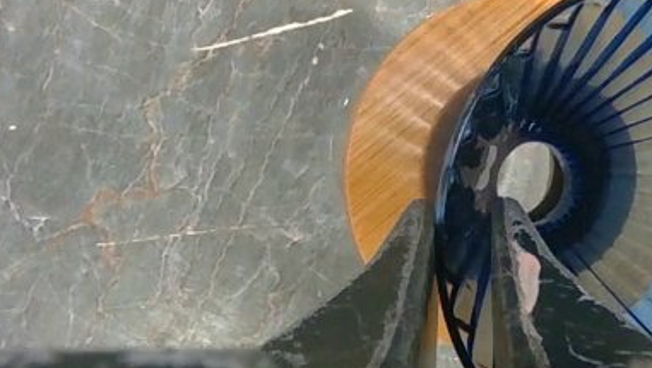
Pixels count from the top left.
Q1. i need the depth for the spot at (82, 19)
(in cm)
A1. Its depth is about 31.9 cm.

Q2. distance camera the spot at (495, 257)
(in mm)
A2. I'd estimate 105 mm.

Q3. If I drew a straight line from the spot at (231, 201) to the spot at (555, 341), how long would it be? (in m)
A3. Somewhere around 0.266 m.

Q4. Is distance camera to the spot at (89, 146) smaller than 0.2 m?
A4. no

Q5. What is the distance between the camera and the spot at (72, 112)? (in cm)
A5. Its depth is about 32.4 cm.

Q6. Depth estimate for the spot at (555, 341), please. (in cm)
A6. Depth: 7.5 cm.

